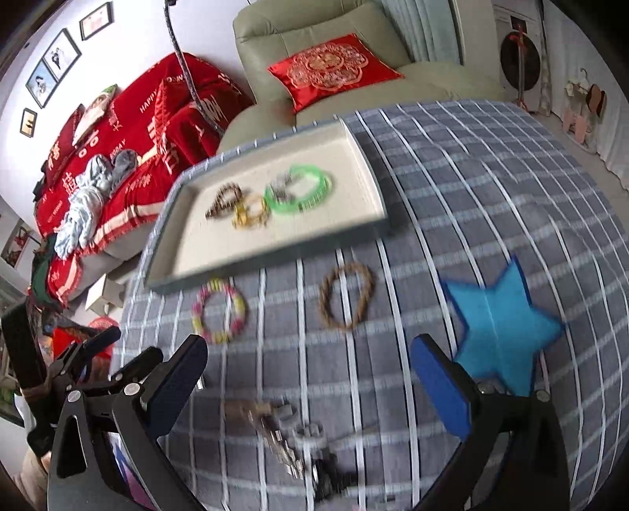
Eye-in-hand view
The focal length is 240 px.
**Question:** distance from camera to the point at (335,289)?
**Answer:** It's roughly 20.6 centimetres from the lens.

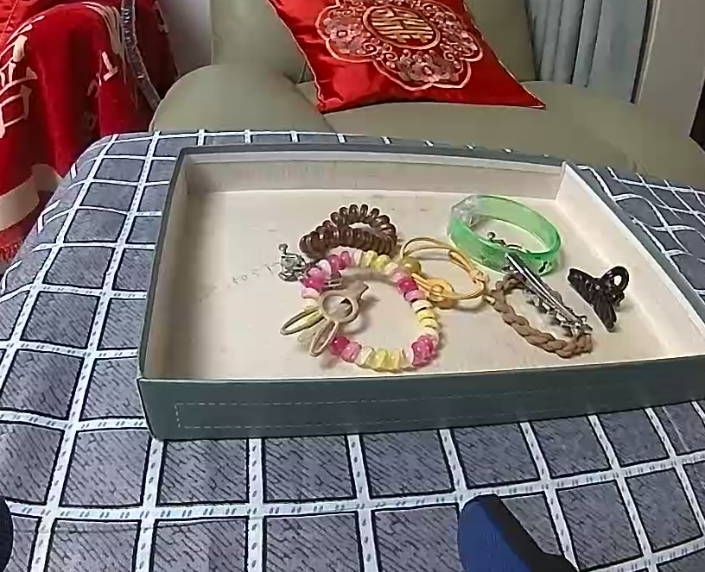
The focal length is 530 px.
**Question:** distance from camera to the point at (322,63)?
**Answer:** It's roughly 88.9 centimetres from the lens.

